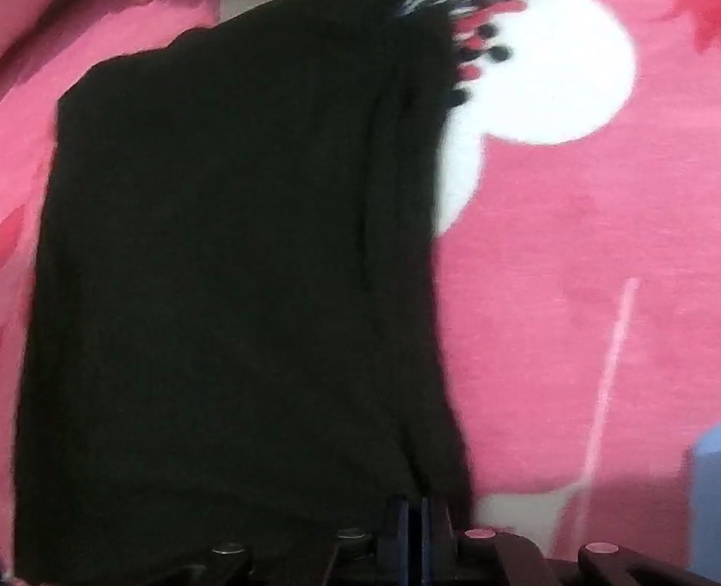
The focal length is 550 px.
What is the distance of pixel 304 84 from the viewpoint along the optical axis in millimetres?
266

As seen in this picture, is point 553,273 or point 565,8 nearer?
point 553,273

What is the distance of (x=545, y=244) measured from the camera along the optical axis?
0.671 feet

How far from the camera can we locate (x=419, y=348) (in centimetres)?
20.7

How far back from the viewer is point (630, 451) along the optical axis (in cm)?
16.7

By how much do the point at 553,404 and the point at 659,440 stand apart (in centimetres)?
4.0

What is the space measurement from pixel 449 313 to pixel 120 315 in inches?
6.61

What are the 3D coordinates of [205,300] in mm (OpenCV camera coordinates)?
(-71, 2, 249)

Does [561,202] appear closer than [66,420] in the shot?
Yes

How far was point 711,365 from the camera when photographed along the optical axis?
0.543ft

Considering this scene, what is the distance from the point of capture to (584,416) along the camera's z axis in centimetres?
17.8

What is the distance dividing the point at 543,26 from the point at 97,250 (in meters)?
0.259

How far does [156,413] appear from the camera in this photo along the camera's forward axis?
242 millimetres

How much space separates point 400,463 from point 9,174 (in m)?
0.387

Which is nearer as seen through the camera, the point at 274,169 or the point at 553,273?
the point at 553,273

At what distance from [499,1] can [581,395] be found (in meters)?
0.199

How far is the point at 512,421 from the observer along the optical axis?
0.187m

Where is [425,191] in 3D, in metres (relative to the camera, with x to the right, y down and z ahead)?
(0.026, -0.043, 0.229)

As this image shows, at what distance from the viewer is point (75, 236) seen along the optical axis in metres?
0.300

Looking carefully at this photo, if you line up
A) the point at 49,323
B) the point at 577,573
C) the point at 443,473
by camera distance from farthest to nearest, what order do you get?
the point at 49,323, the point at 443,473, the point at 577,573

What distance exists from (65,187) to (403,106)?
0.728 ft

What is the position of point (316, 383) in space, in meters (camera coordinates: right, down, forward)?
(-0.018, 0.035, 0.217)

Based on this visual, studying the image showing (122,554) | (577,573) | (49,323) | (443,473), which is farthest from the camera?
(49,323)
